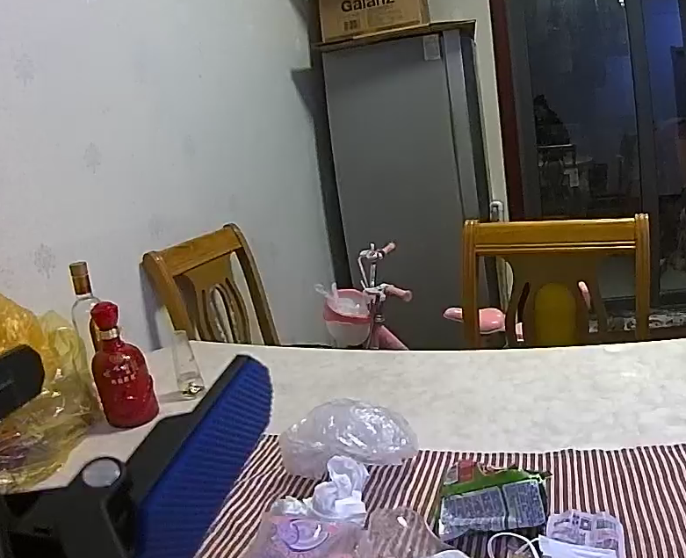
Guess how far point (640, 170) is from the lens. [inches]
roughly 97.7 inches
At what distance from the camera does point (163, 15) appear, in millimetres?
roughly 1276 millimetres
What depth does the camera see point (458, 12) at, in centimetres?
roughly 245.9 centimetres
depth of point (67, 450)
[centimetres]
roughly 72.6 centimetres
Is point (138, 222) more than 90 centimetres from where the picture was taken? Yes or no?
yes
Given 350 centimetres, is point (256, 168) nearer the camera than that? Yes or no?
yes
